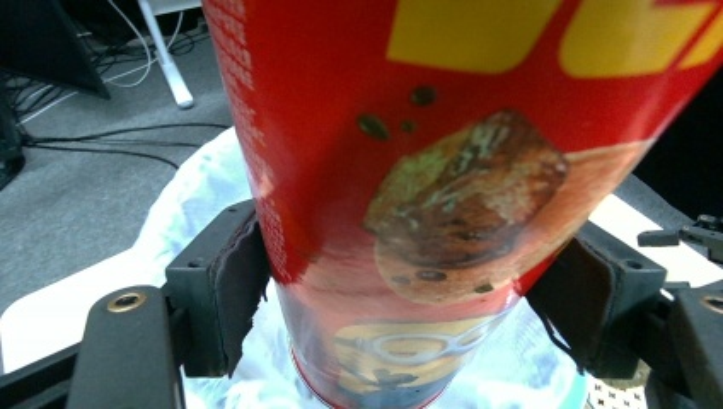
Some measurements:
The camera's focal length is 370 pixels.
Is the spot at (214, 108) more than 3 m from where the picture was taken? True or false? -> False
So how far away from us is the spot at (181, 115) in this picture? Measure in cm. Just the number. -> 164.2
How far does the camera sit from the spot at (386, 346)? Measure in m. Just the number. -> 0.078
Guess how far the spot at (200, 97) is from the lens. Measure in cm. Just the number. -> 172.3
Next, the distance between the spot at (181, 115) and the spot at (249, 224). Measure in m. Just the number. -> 1.786
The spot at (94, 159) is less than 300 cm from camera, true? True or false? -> True
